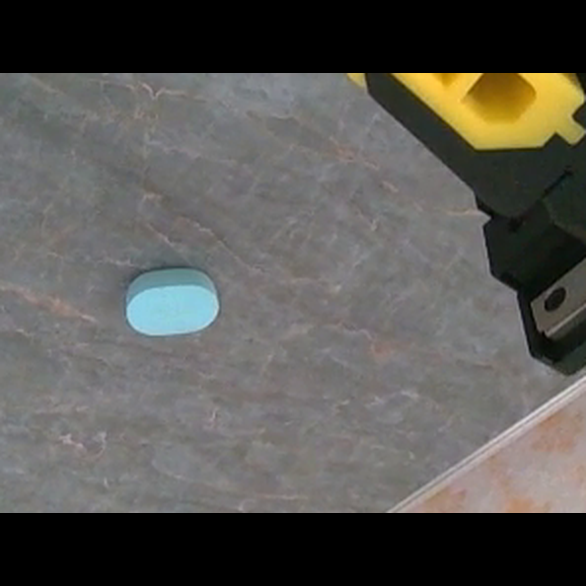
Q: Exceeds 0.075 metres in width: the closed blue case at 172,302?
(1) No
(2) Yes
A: (1)
